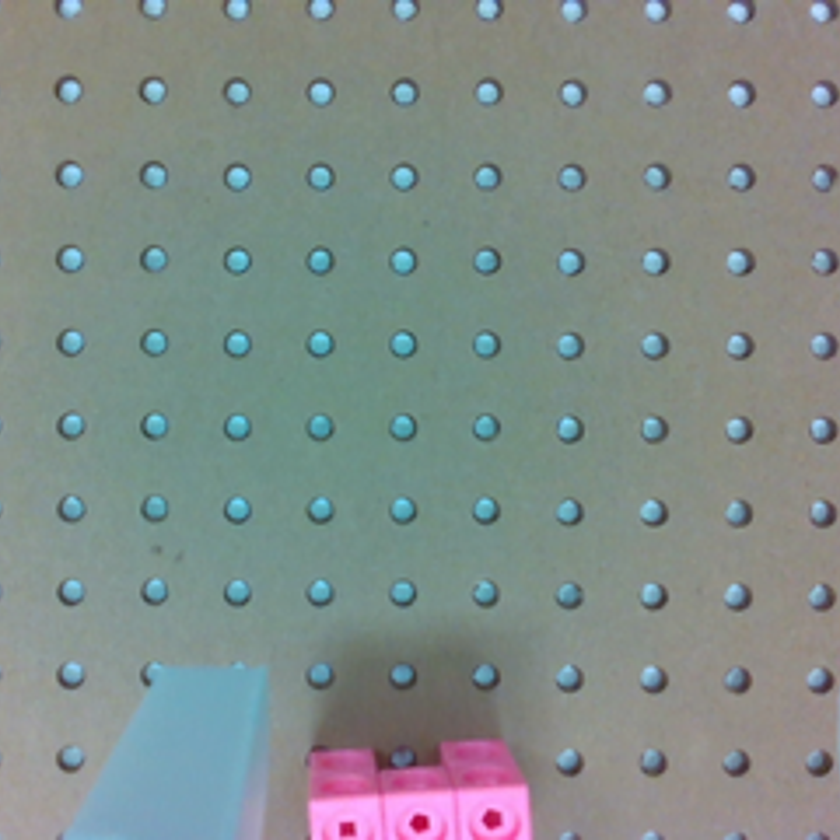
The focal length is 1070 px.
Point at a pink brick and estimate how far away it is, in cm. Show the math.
Pixel: (418, 796)
Opposite edges: (383, 803), (456, 803)
Span in the image = 456 - 383 = 73 px
Physical span: about 1.9 cm
Depth = focal length * physical span / span in the image = 1070 * 1.9 / 73 = 27.8 cm
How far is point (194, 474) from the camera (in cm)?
32.1
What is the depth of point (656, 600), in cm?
32.2
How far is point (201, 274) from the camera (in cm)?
32.0
